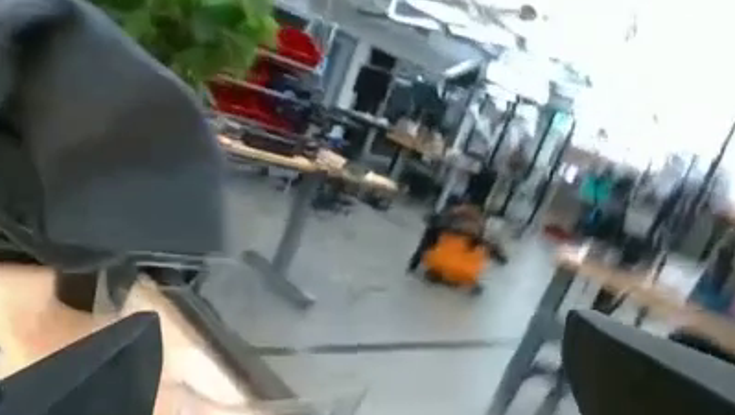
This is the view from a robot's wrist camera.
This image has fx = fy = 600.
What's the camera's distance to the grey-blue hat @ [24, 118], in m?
Depth: 0.225 m.

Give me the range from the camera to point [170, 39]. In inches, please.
Somewhere near 22.4 in.

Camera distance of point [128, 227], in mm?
It's roughly 264 mm from the lens.

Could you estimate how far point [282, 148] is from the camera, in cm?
Looks like 275.0 cm.

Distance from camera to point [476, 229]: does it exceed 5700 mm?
No.

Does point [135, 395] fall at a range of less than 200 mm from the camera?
Yes.

